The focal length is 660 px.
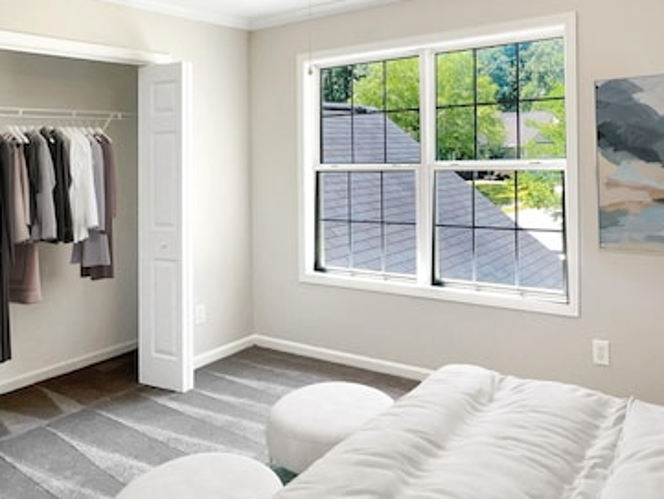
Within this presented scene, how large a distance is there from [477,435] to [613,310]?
1932mm

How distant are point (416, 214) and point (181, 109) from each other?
5.42 feet

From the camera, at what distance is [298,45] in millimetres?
5019

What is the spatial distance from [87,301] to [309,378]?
179 cm

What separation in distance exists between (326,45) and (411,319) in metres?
2.03

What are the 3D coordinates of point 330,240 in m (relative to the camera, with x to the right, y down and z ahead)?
(0.00, -0.06, 5.06)

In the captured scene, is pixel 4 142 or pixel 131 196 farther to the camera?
pixel 131 196

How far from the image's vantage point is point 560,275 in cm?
384

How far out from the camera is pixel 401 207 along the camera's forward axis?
15.1 feet

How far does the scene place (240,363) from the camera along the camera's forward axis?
4.99 meters

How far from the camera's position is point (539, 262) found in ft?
12.9

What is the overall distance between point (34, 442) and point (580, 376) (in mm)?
3022

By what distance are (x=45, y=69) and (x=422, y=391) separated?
3.74 metres

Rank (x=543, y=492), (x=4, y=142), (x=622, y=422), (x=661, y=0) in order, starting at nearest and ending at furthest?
(x=543, y=492) → (x=622, y=422) → (x=661, y=0) → (x=4, y=142)

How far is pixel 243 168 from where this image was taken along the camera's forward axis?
535 centimetres

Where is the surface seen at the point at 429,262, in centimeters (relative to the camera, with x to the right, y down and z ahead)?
(66, 9, 442)

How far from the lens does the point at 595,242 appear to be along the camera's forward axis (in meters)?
3.55

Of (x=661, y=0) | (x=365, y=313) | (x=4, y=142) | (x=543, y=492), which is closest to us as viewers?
(x=543, y=492)

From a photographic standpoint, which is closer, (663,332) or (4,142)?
(663,332)

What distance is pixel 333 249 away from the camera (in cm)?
504

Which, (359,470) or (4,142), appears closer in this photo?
(359,470)

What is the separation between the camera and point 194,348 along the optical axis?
4957 millimetres

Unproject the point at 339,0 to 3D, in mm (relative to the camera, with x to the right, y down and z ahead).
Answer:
(66, -1638, 4541)
